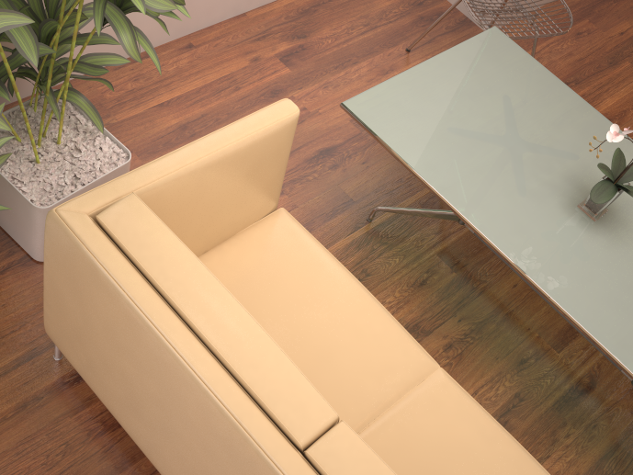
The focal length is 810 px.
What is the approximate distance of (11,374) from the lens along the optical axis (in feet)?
8.43

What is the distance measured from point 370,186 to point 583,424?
1.30 meters

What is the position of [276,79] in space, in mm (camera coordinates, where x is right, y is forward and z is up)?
(-185, 3827, 718)

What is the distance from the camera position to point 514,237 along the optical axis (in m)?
2.79

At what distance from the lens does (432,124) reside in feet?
9.95

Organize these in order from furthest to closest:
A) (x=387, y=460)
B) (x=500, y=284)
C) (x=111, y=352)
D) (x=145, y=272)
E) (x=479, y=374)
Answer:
(x=500, y=284)
(x=479, y=374)
(x=387, y=460)
(x=111, y=352)
(x=145, y=272)

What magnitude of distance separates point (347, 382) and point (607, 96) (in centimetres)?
273

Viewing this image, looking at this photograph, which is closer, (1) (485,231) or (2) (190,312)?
(2) (190,312)

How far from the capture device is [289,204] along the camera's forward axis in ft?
11.1

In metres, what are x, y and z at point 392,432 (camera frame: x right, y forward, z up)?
(0.23, 2.37, -0.57)

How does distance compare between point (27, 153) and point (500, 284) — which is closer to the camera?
point (27, 153)

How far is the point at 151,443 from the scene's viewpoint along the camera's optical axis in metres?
2.26

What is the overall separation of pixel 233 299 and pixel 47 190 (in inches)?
42.4

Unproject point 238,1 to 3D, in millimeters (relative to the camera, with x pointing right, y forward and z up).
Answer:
(-373, 3961, 1104)

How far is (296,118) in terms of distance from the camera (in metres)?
2.53

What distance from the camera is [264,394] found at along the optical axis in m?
1.86

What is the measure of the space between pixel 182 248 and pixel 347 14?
2569 mm

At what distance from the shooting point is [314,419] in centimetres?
184

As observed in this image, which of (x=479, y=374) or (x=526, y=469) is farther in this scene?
(x=479, y=374)

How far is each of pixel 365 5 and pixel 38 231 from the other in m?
2.33

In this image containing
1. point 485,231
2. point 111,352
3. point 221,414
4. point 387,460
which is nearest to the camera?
point 221,414

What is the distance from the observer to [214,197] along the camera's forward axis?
2.45 m

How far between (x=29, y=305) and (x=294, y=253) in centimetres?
94
